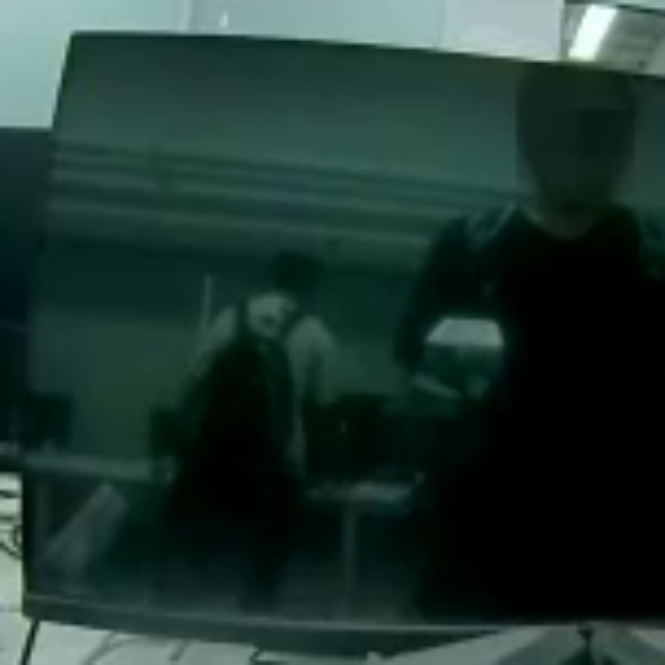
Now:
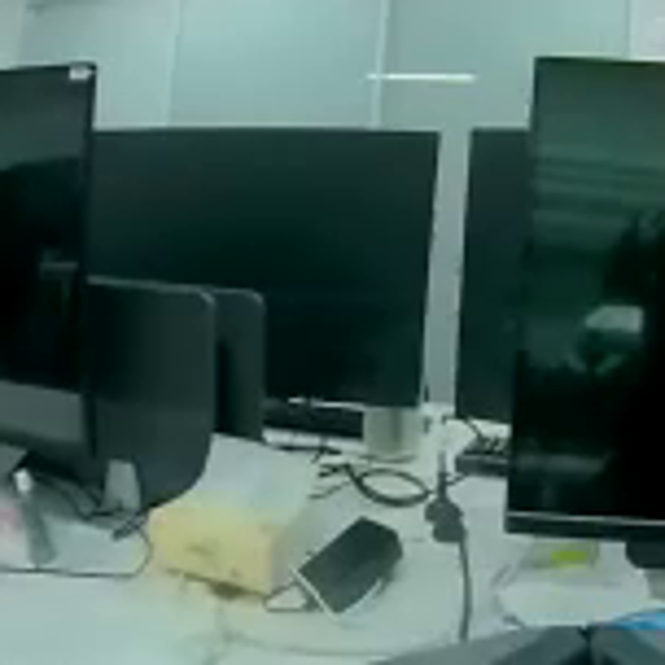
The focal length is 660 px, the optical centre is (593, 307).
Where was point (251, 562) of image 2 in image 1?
out of view
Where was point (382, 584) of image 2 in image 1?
out of view
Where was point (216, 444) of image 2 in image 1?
out of view
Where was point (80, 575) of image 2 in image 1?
out of view
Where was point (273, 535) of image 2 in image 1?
out of view
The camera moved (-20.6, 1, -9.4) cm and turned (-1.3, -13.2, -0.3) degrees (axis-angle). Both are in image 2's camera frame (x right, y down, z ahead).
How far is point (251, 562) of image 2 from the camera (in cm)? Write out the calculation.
Match in image 1: out of view, so can't triangulate
Depth by eye ≈ 53.5 cm
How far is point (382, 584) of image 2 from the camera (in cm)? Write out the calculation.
Match in image 1: out of view, so can't triangulate
Depth by eye ≈ 58.2 cm
